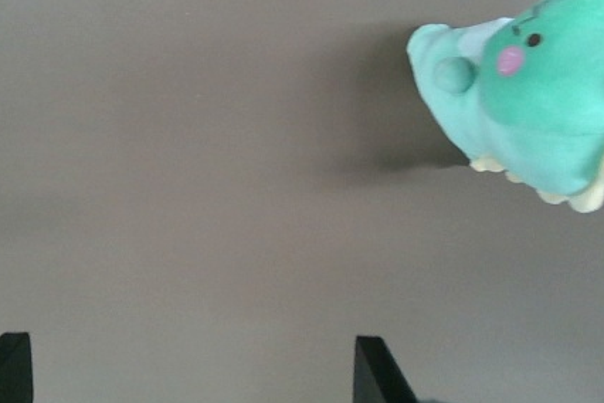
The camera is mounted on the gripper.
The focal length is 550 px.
* **distance from camera to the plush (cm):** 30
* **jaw alignment to the plush (cm):** right by 19 / up by 7
